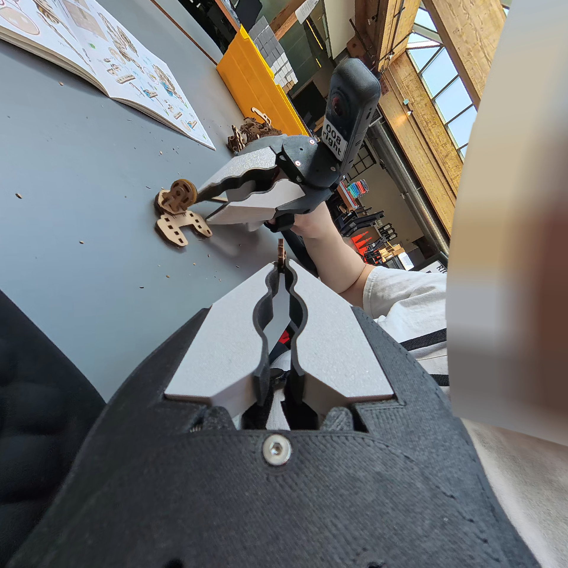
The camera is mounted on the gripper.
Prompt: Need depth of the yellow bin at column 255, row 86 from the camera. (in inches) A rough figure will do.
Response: About 22 inches.

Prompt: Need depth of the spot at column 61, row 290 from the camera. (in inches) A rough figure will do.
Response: About 4 inches.

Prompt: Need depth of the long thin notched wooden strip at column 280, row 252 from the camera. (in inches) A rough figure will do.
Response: About 6 inches.

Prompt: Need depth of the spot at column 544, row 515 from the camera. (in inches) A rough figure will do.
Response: About 7 inches.

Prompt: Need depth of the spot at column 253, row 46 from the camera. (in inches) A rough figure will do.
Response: About 21 inches.

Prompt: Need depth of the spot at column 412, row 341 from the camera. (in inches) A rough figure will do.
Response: About 12 inches.

